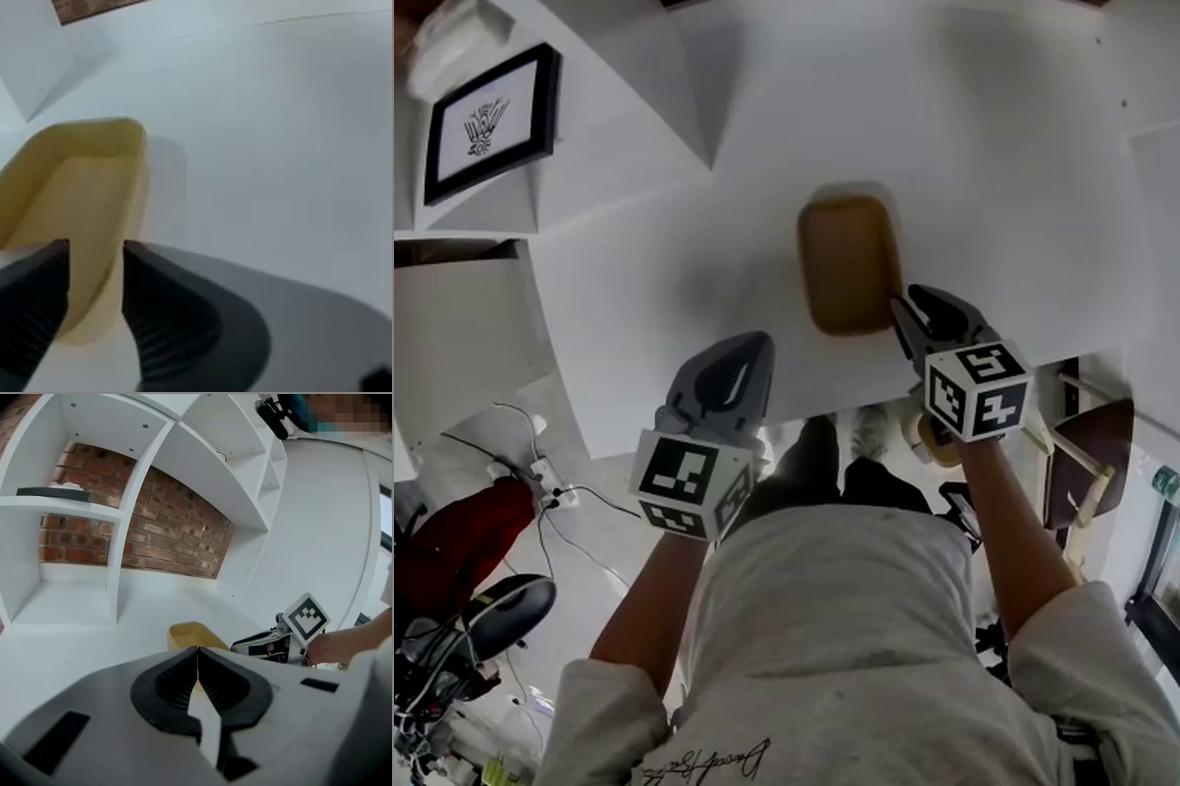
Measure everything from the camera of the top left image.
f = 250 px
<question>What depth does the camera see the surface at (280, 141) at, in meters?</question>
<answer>0.232</answer>
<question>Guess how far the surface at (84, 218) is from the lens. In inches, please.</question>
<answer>7.5</answer>
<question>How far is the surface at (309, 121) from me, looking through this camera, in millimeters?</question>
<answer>244</answer>
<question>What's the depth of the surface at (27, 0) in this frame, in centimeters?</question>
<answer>25.7</answer>
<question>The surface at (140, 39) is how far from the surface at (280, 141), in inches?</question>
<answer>13.8</answer>
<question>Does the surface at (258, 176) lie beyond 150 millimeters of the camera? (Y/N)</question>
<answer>Y</answer>
